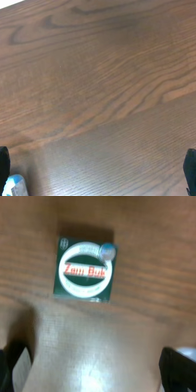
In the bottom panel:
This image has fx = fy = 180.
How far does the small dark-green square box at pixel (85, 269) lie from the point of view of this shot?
~18.8 centimeters

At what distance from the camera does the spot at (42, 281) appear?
~21.3 centimeters

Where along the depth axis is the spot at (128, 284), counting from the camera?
~22.6 centimeters

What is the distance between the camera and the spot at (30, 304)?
~21.7 centimeters

